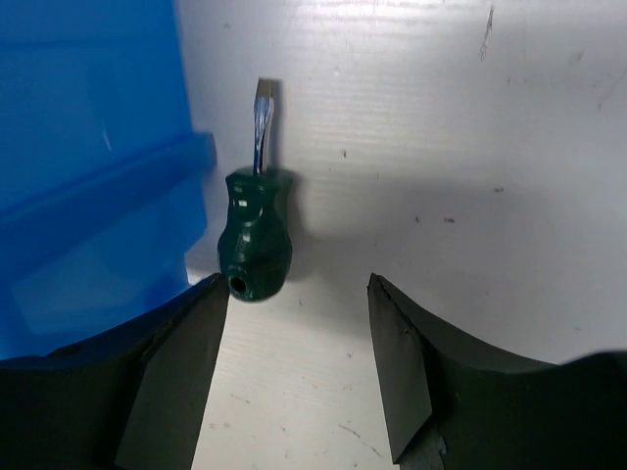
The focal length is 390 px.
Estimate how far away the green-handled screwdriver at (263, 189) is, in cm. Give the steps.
Physical size ≈ 2.6 cm
Edges: (228, 189), (289, 189)
Size in pixels = 289 - 228 = 61 px
Distance = focal length × physical size / size in pixels = 390 × 2.6 / 61 = 16.6 cm
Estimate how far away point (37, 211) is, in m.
0.104
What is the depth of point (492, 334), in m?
0.179
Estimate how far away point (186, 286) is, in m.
0.191
